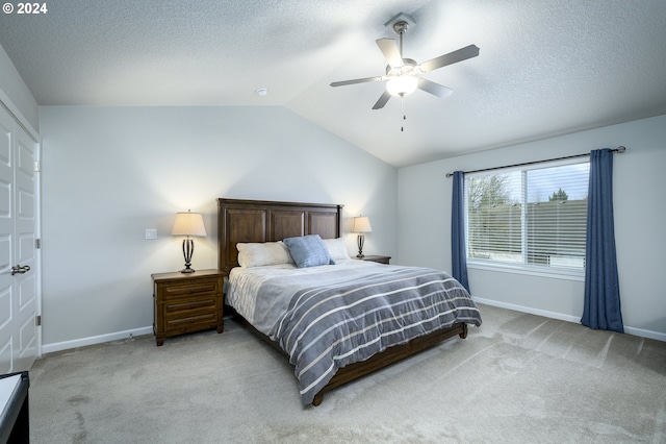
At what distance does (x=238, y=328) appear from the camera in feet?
12.4

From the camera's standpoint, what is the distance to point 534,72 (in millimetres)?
3045

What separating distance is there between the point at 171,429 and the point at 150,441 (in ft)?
0.41

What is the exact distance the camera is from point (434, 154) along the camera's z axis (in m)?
5.31

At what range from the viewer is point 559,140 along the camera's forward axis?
4145mm

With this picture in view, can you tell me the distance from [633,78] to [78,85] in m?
5.09

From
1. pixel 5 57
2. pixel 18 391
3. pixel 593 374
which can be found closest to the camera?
pixel 18 391

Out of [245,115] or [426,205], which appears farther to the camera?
[426,205]

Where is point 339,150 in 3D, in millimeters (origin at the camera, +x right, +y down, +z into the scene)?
(116, -1226, 5344)

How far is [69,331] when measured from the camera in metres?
3.21

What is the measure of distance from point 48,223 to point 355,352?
3.25 m

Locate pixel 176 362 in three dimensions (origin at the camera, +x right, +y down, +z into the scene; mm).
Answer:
(-1442, 1289, 2861)

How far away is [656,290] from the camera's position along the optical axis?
3.43 m

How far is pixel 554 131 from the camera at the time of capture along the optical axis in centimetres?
404

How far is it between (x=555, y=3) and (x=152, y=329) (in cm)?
492

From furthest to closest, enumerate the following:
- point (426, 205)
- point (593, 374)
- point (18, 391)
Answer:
point (426, 205) > point (593, 374) > point (18, 391)

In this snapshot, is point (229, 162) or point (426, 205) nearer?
point (229, 162)

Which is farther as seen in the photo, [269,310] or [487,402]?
[269,310]

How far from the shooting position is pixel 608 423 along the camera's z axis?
1984 millimetres

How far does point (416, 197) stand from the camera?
19.2ft

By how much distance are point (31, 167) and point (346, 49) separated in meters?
3.14

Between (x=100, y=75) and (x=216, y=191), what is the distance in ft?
5.68

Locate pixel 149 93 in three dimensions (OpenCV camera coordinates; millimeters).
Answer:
(-1914, -1339, 3238)
